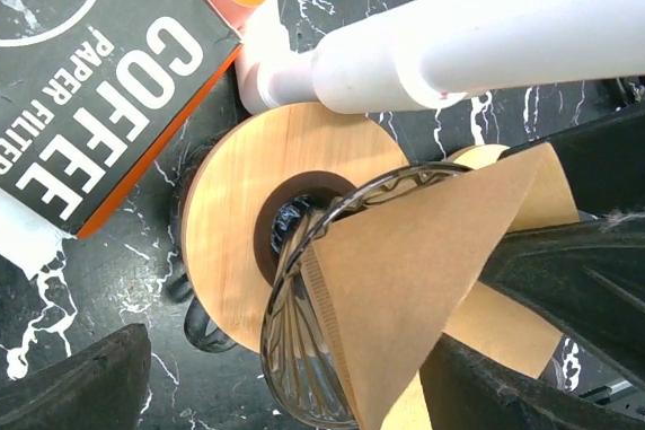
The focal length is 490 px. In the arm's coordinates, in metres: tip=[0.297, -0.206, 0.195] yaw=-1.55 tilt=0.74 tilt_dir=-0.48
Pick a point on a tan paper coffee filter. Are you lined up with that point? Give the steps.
Tan paper coffee filter: at (392, 264)
Spot straight below the gripper: (218, 278)
Offset right in the image ≈ 0.028 m
Offset up in the image ≈ 0.022 m
Image right, in the arm's axes = (cos(yaw), sin(yaw)) = (cos(-1.55), sin(-1.55)) = (0.021, -1.000)
Image up, in the arm's axes = (-sin(yaw), cos(yaw)) = (1.000, 0.021)
Move = offset right * image right + offset up * image up = 0.028 * (0.021, -1.000) + 0.022 * (1.000, 0.021) = (0.023, -0.028) m
New position = tip + move = (0.297, -0.206) + (0.023, -0.028) = (0.320, -0.234) m
Length of the move = sqrt(0.023^2 + (-0.028)^2) = 0.036 m
Lined up (within 0.02 m)? 0.036 >= 0.02, so no
